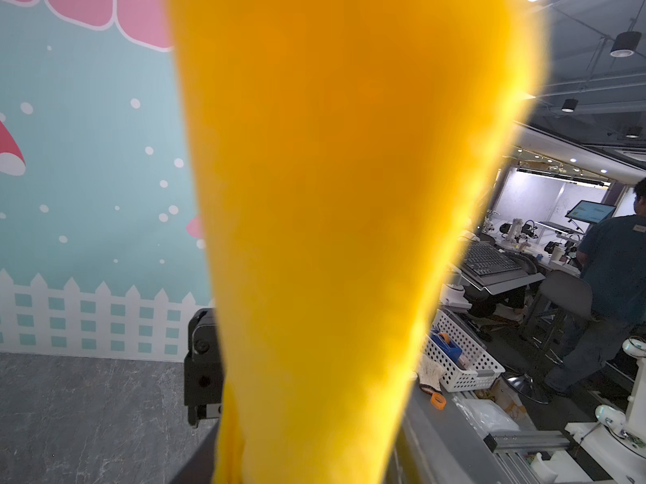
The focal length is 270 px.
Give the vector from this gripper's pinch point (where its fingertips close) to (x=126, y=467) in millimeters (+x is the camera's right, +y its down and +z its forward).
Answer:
(-326, 301, 363)

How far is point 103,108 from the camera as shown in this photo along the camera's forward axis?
1.654ft

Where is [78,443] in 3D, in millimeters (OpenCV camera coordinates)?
(-417, 321, 470)

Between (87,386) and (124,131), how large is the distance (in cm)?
48.7

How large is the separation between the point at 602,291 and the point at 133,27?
2966mm

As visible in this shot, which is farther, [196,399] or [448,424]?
[448,424]

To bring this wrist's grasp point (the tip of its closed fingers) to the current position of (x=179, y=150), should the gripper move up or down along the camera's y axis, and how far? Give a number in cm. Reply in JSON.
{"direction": "up", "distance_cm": 22.5}

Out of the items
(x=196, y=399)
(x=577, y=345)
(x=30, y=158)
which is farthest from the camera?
(x=577, y=345)

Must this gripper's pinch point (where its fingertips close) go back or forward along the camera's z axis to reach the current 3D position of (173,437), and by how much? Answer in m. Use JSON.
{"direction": "forward", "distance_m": 0.420}

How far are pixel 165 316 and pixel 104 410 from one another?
0.644 ft

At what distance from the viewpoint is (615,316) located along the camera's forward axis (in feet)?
6.57

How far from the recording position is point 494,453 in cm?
67.1

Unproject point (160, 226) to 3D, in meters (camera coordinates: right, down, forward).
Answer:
(-0.358, -0.034, 0.594)

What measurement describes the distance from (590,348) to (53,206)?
126.54 inches

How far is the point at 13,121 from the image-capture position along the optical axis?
1.595ft

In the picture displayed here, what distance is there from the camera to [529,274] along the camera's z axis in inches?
31.56

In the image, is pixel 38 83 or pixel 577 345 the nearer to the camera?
pixel 38 83

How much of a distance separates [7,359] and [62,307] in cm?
11.9

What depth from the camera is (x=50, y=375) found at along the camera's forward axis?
0.56m

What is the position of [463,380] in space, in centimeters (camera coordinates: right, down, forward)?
(41.0, 37.6, 80.1)

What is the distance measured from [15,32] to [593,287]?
312.3 centimetres

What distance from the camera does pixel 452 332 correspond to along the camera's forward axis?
97.5cm

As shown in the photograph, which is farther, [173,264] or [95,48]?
[173,264]

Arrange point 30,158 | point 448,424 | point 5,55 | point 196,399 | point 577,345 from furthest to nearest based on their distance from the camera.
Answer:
point 577,345, point 448,424, point 30,158, point 5,55, point 196,399

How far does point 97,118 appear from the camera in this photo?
50.7cm

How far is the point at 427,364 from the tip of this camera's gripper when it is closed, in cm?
85.9

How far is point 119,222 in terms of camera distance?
1.892 ft
